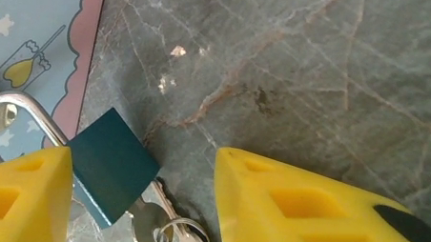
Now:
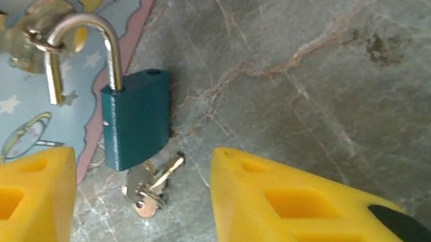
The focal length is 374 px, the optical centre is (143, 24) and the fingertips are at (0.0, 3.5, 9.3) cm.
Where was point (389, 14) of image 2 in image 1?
[267, 68]
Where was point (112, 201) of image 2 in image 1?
out of view
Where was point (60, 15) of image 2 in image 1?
out of view
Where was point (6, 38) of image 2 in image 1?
out of view
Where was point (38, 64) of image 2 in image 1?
out of view
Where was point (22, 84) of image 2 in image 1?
out of view
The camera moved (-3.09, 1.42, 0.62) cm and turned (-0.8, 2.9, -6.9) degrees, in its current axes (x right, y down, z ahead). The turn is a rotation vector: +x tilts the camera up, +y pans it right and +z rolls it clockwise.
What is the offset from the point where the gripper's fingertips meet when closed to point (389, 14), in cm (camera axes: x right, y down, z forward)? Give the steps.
In image 1: (267, 68)
Lens distortion: small
Corrected for the turn = (267, 68) rotated by (0.8, -2.9, 6.9) degrees = (240, 75)
Parallax in x = 240 - 389 = -149 px
Pixels from centre = 240 - 143 = 97 px
Depth = (focal length · move right - pixels from centre · move ahead) / parallax = (374 · (-3.09) - 97 · 0.62) / (-149) = (-1155.66 - 60.14) / (-149) = -1215.8 / (-149) = 8.2 cm
Right of the camera = (x - centre x) · depth / focal length = (389 - 143) · 8.2 / 374 = 5.4 cm
Down from the camera = (y - centre y) · depth / focal length = (14 - 24) · 8.2 / 374 = -0.2 cm
From the fingertips = (right, down, depth) - fingertips = (5.4, -0.2, 8.2) - (0.0, 3.5, 9.3) = (5.4, -3.7, -1.1) cm
Between the fingers? no
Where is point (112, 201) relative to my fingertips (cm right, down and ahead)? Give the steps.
In image 1: out of view, so can't triangulate
Depth by eye ≈ 14.6 cm
Right of the camera = (x - centre x) · depth / focal length = (112 - 143) · 14.6 / 374 = -1.2 cm
Down from the camera = (y - centre y) · depth / focal length = (201 - 24) · 14.6 / 374 = 6.9 cm
From the fingertips = (right, down, depth) - fingertips = (-1.2, 6.9, 14.6) - (0.0, 3.5, 9.3) = (-1.2, 3.4, 5.3) cm
Between the fingers? no
